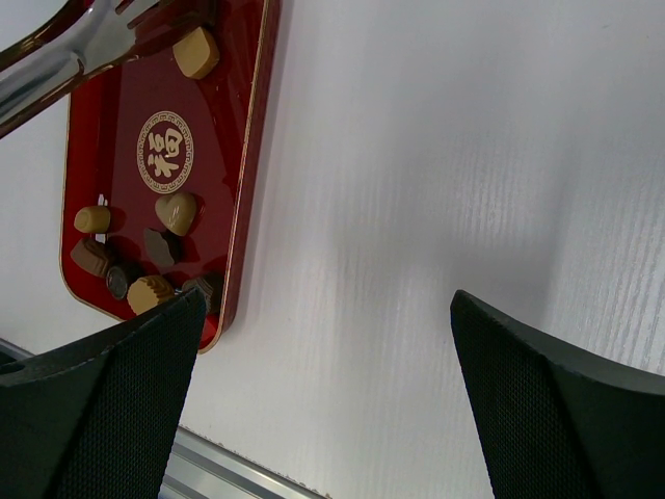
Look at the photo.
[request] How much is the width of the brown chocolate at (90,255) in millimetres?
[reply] 22 mm
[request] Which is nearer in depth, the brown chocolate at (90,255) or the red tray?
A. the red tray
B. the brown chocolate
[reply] A
